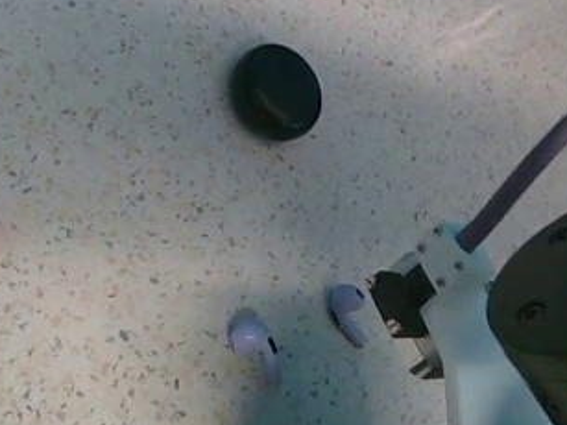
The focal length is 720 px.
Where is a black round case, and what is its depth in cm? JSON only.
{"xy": [277, 91], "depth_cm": 34.6}
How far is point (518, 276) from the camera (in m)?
0.17
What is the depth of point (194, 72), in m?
0.34
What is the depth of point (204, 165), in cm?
32.9
